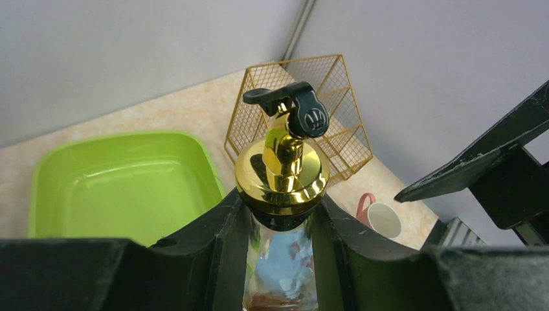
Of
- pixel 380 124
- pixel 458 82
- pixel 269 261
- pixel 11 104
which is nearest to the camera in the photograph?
pixel 269 261

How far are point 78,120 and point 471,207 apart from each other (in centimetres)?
99.0

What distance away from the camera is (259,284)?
13.9 cm

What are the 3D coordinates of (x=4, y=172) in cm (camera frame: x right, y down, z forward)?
(-48.1, 3.0, 48.5)

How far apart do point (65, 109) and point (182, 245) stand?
2.055 ft

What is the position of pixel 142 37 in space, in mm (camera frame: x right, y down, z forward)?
(-269, -233, 548)

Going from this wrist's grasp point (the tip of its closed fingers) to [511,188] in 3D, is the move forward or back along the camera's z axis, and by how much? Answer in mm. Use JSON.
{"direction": "forward", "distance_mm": 48}

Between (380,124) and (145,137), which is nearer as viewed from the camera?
(145,137)

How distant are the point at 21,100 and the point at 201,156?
12.37 inches

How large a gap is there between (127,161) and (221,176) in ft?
0.628

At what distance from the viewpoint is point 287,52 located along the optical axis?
0.945m

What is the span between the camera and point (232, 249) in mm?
88

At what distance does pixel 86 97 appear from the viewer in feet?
1.825

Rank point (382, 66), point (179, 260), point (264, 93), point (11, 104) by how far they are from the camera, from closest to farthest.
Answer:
point (179, 260)
point (264, 93)
point (11, 104)
point (382, 66)

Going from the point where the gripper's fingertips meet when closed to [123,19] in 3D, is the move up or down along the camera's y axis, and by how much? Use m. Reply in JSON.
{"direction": "up", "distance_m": 0.263}

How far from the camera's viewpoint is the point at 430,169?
79.1 cm

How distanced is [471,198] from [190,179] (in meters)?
0.730

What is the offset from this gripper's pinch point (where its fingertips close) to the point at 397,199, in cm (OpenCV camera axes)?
(8.5, 1.3, 5.1)

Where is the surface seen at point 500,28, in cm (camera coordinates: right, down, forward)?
(45.3, -26.0, 56.4)

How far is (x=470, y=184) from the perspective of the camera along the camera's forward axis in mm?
222

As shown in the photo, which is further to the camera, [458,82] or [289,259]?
[458,82]

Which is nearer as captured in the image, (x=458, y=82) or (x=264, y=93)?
(x=264, y=93)

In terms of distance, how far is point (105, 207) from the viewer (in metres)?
0.504

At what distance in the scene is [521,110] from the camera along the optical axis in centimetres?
17.5

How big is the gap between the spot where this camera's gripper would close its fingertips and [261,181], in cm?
4.8

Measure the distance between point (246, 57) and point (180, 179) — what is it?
442 mm

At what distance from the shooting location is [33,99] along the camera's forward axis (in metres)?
0.487
